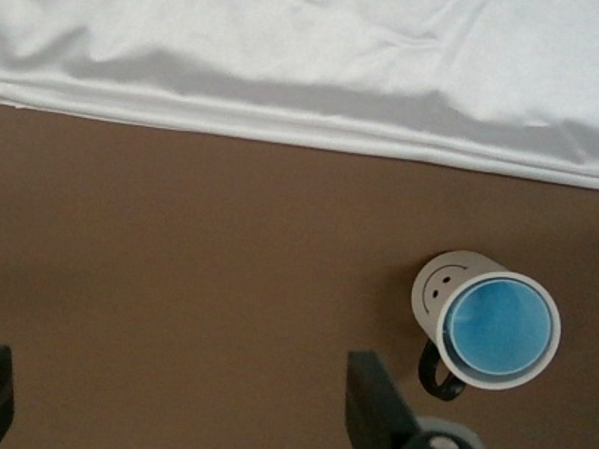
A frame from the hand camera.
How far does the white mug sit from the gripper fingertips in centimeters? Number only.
38.2
